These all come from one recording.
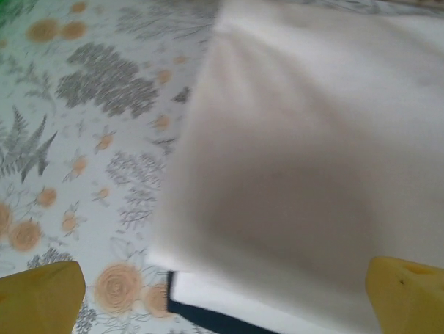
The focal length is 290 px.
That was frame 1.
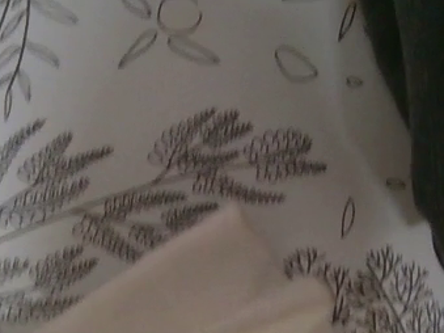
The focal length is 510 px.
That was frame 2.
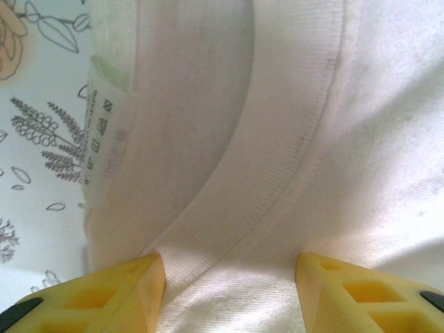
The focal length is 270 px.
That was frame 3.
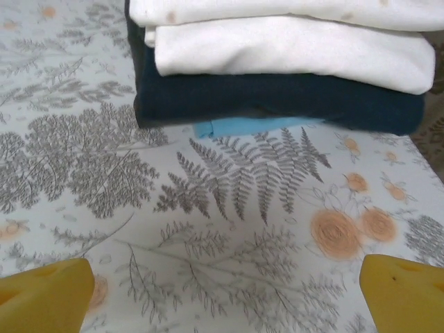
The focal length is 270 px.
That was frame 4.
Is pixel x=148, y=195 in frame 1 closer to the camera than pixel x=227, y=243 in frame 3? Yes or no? No.
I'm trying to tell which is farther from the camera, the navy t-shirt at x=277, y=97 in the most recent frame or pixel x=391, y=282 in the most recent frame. The navy t-shirt at x=277, y=97 in the most recent frame.
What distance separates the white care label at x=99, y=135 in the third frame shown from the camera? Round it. 3 inches.
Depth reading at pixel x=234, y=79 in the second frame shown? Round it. 4 inches.
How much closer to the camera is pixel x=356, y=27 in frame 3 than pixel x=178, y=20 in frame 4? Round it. 4 inches.
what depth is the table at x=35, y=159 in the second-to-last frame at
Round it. 3 inches.
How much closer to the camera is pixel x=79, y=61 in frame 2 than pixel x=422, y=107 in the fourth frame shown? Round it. 5 inches.
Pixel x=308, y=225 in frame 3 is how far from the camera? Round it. 4 inches.
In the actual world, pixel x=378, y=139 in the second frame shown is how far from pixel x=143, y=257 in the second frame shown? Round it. 2 inches.
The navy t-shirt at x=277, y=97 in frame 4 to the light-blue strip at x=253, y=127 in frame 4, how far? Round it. 2 inches.
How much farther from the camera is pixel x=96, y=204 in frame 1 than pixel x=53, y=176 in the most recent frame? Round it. 3 inches.
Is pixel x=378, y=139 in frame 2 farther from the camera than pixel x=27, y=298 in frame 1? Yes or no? Yes.
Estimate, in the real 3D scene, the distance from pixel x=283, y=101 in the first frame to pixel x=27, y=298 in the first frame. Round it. 6 inches.
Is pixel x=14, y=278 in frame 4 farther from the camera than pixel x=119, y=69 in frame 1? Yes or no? No.
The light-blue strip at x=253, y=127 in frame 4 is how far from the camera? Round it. 10 inches.
